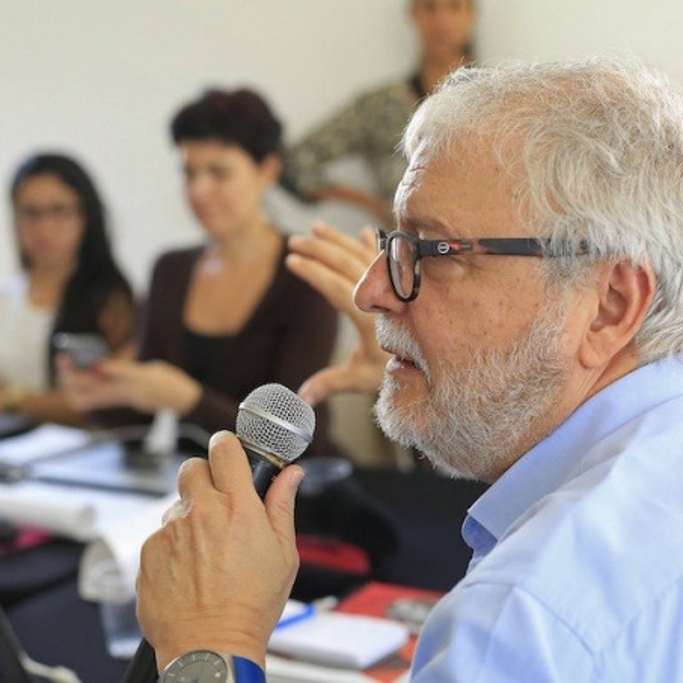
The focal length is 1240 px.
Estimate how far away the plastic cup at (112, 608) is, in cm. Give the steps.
Edge pixels: (97, 556), (134, 655)
True size across the line of sight: about 14.4 cm
Apparent size = sqrt((134 - 97)^2 + (655 - 556)^2) = 106 px
Distance from the camera = focal length * true size / apparent size = 1240 * 14.4 / 106 = 168.5 cm
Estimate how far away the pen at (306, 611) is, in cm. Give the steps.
Edge pixels: (275, 625), (338, 599)
True size across the line of sight: about 8.8 cm
Apparent size = sqrt((338 - 275)^2 + (625 - 599)^2) = 68 px
Distance from the camera = focal length * true size / apparent size = 1240 * 8.8 / 68 = 160.5 cm
